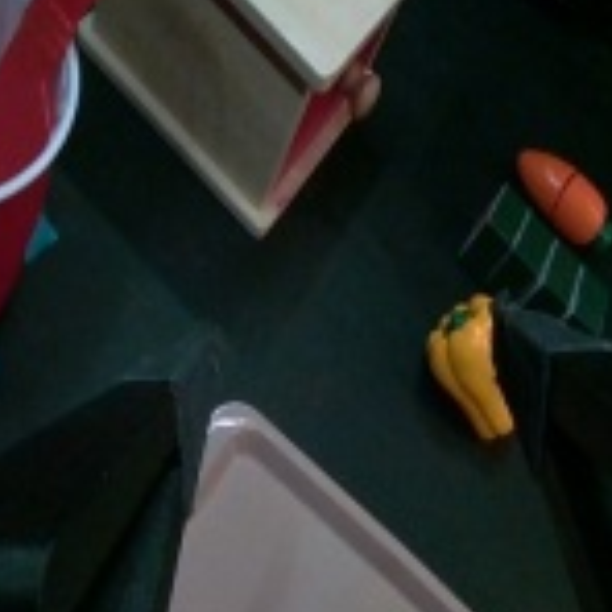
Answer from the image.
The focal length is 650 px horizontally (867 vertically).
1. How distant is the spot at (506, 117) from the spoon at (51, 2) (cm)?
34.8 cm
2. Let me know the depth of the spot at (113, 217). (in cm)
34.4 cm
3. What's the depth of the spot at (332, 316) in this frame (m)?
0.369 m
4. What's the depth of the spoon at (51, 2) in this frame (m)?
0.255 m
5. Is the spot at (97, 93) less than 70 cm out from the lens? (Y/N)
Y
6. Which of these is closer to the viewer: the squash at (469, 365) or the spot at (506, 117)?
the squash at (469, 365)
